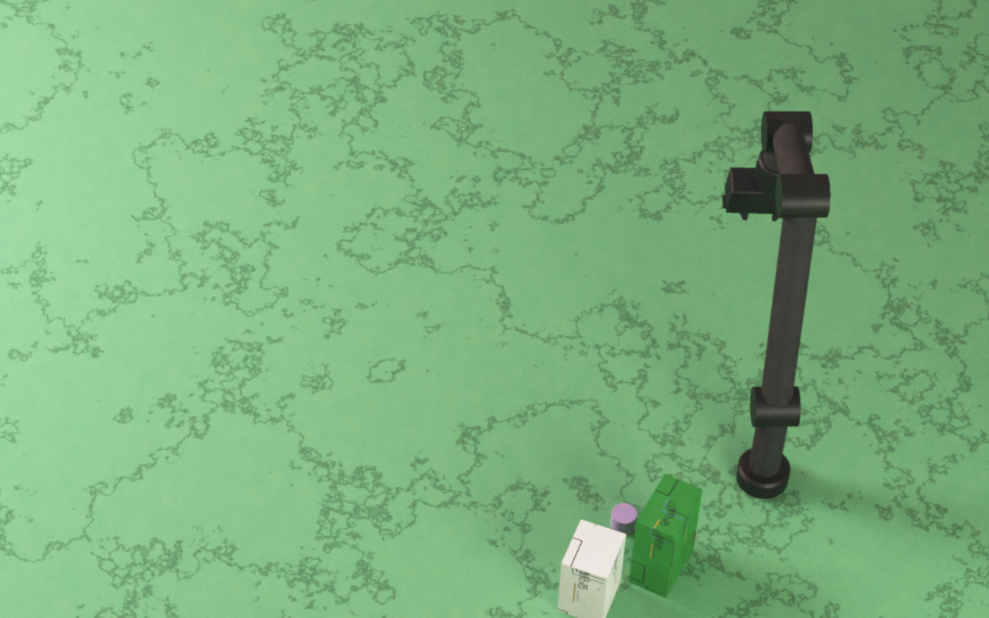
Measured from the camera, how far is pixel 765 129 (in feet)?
11.475

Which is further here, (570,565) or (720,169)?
(720,169)

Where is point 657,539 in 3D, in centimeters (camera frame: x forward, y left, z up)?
(347.6, -22.8, -32.3)

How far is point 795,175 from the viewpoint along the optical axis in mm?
3314

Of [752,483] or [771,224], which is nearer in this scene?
[752,483]

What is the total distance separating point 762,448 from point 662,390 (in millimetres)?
250

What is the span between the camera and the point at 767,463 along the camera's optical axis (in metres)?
3.644

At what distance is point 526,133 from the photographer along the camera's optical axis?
4172 mm

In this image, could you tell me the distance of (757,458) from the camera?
3645 mm

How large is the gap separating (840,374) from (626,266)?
38.9 centimetres

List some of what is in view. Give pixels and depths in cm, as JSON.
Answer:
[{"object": "cylinder", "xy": [623, 518], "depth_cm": 362.2}]

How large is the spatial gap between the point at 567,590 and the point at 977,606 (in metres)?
0.598

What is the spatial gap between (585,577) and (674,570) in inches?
6.26

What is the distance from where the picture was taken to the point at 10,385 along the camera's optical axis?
3.789 metres

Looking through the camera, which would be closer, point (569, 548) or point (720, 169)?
point (569, 548)

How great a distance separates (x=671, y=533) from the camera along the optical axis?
345.7 cm

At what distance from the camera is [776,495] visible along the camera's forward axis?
3683 millimetres

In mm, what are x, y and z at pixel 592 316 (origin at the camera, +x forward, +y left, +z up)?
(3912, -154, -12)
